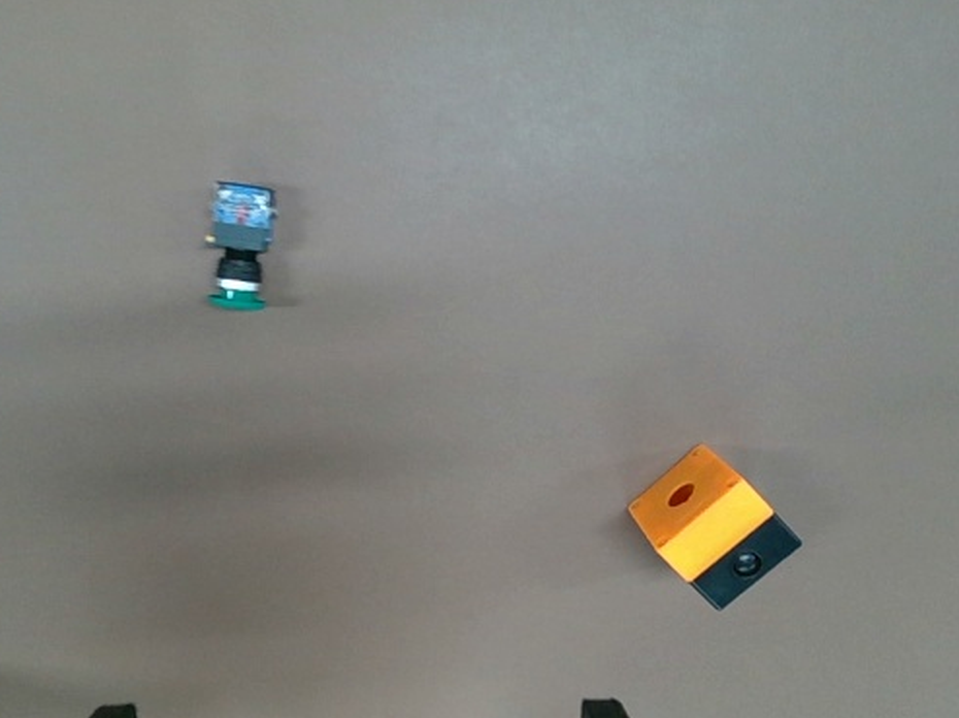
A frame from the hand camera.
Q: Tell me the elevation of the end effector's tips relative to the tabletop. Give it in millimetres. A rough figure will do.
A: ~377 mm
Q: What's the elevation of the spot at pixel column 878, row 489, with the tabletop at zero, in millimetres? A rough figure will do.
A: ~0 mm
